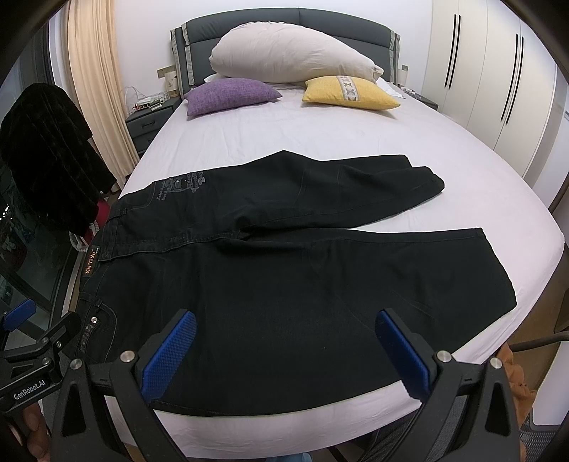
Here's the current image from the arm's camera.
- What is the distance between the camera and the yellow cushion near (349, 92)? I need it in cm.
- about 60.0 centimeters
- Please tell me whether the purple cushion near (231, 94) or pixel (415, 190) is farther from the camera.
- the purple cushion near (231, 94)
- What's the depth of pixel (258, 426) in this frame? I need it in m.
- about 0.143 meters
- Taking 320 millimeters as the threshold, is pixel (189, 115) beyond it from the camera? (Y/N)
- Y
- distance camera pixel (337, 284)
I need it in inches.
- about 9.1 inches
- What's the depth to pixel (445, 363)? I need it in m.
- about 0.060 meters
